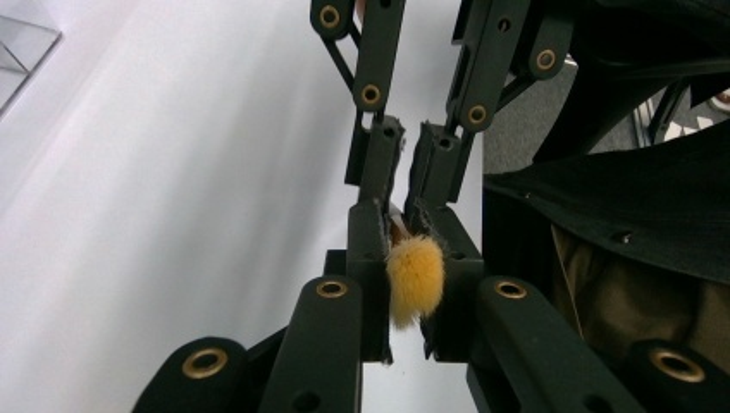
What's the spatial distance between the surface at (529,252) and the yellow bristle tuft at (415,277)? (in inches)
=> About 13.0 inches apart.
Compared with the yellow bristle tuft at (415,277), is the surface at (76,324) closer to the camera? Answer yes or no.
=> No.
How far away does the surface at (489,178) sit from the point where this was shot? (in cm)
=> The depth is 45.9 centimeters.
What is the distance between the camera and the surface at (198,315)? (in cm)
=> Roughly 20.7 centimeters from the viewpoint.
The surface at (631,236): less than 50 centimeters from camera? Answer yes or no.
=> Yes.
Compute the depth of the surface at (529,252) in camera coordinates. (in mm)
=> Its depth is about 365 millimeters.
